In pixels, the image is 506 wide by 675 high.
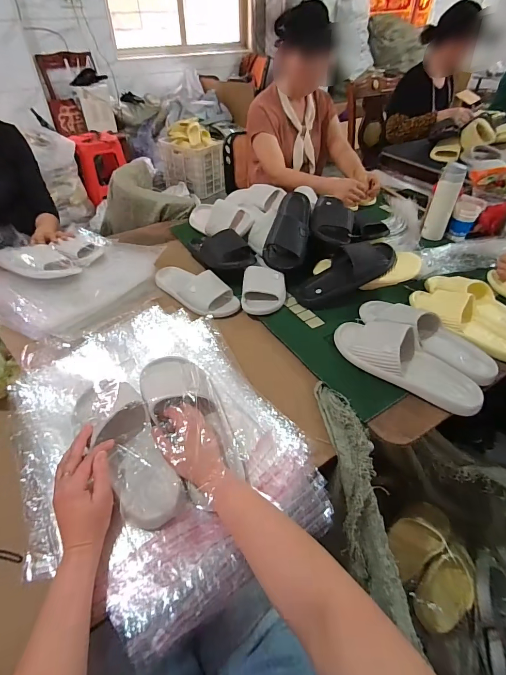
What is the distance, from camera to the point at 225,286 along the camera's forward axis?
880mm

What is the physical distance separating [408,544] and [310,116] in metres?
1.527

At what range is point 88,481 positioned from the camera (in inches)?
19.04

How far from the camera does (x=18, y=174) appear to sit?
1.147 metres

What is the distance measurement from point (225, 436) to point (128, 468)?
6.08 inches

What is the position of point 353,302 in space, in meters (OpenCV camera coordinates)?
(0.239, -0.086, 0.845)

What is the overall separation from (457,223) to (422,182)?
0.466m

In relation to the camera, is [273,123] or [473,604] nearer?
[473,604]

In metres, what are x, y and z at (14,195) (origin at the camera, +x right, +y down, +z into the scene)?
(-0.800, -0.477, 1.158)

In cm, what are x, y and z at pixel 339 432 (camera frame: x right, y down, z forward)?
(14.8, 15.9, 62.2)

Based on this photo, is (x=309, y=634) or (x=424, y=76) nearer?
(x=309, y=634)

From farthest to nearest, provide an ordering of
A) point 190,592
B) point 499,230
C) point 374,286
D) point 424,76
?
point 424,76 → point 499,230 → point 374,286 → point 190,592

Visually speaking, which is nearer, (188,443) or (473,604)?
(188,443)

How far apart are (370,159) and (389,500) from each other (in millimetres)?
1924

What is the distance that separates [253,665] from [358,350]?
0.509m

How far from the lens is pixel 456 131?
142.8 centimetres

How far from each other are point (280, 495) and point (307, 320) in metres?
0.415

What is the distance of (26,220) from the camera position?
3.950ft

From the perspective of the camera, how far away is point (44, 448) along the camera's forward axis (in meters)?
0.575

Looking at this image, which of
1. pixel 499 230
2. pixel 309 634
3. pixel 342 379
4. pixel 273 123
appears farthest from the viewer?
pixel 273 123

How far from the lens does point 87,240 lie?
3.427 ft

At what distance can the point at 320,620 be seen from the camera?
373 mm

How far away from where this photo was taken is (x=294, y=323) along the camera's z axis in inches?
32.89
